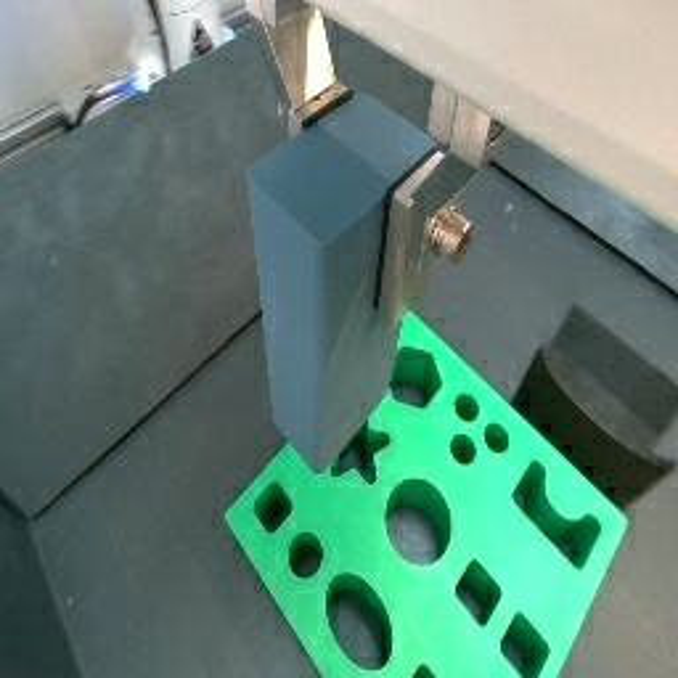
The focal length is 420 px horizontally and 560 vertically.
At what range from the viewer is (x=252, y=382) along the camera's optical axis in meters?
0.445

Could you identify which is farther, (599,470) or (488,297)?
(488,297)

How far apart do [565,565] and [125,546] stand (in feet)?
1.203

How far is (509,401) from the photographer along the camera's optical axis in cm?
43.0

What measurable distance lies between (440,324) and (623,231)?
0.272 metres

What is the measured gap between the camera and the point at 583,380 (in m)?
0.402

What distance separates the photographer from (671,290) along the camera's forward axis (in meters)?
0.487

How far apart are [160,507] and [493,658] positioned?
0.295 m

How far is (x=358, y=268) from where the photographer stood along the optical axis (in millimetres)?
122

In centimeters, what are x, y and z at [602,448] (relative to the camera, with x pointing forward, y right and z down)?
(36.0, 23.8, 7.0)

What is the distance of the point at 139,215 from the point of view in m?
0.397

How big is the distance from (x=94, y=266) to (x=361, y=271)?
0.341 meters

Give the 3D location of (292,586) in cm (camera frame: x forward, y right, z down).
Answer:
(30.7, -2.9, 13.7)

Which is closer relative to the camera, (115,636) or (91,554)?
(115,636)

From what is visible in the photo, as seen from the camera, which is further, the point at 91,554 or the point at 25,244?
the point at 91,554

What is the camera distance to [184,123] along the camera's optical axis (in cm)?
41.5

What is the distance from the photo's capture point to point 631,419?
386 millimetres

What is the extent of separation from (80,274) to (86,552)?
7.39 inches

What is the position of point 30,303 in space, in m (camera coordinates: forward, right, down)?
(0.349, -0.256, -0.025)

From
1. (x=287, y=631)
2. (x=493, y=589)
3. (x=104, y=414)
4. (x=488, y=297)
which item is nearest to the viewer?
(x=493, y=589)

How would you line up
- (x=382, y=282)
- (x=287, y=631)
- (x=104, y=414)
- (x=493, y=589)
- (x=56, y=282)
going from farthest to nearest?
(x=104, y=414) > (x=56, y=282) > (x=287, y=631) > (x=493, y=589) > (x=382, y=282)

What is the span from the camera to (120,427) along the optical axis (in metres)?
0.408

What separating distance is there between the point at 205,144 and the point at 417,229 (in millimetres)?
371
